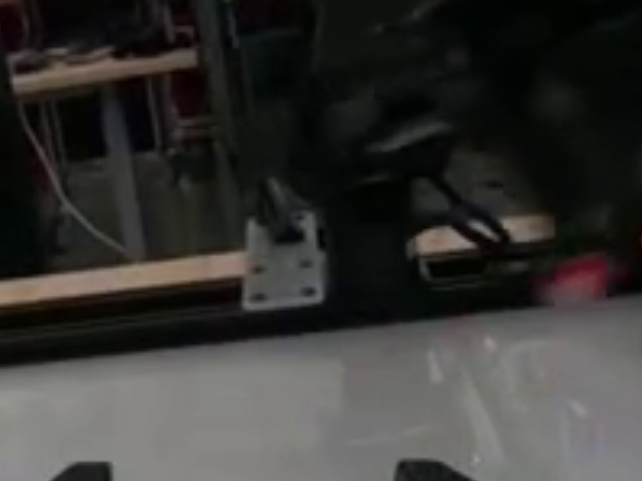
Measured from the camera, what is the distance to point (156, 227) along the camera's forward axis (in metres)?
3.36

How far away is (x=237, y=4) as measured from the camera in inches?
111.55

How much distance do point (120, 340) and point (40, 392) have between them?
68mm

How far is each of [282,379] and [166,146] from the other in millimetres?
2970

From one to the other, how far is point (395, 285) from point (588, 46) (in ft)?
0.98

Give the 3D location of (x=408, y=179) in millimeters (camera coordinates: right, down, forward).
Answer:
(48, -35, 639)

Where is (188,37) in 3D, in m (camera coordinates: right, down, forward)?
(-0.377, -0.563, 2.944)

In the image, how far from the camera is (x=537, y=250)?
68.2 cm

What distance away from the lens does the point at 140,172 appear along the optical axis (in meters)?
3.37

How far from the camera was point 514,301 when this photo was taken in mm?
650

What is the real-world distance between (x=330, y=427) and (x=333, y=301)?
0.454 ft

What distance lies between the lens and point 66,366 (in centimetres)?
63.4

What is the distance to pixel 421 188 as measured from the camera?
653 millimetres

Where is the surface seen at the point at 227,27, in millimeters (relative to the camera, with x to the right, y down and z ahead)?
(-256, -557, 2802)

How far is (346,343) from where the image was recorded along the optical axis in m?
0.62

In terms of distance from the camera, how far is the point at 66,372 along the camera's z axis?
624mm
